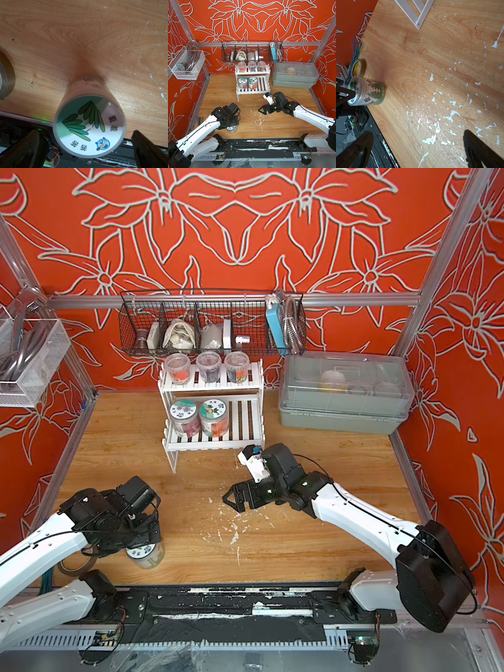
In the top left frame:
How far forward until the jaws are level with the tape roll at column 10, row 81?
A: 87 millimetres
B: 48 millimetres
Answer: A
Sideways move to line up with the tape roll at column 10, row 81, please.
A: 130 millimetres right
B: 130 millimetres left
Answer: B
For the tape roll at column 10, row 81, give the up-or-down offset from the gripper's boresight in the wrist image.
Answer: 13 millimetres up
